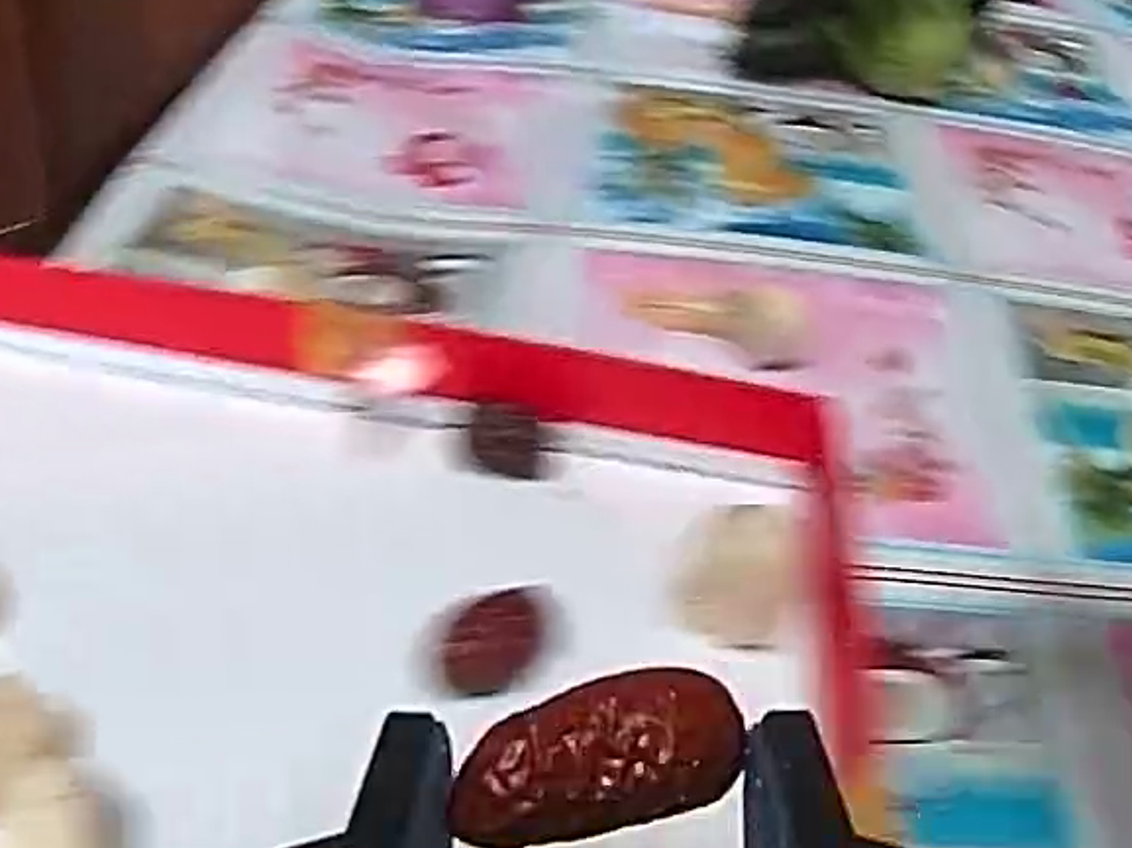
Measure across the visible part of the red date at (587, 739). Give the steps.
Real size ≈ 1.5 cm
Edges: (574, 687), (612, 829)
Size in pixels = √((612 − 574)² + (829 − 687)²) = 147 px
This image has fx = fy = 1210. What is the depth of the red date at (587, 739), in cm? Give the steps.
Depth = focal length × real size ÷ size in pixels = 1210 × 1.5 ÷ 147 = 12.3 cm
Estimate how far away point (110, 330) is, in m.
0.305
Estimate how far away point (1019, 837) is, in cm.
23.4
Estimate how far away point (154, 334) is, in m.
0.305
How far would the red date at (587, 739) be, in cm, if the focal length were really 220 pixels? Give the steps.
Depth = focal length × real size ÷ size in pixels = 220 × 1.5 ÷ 147 = 2.2 cm
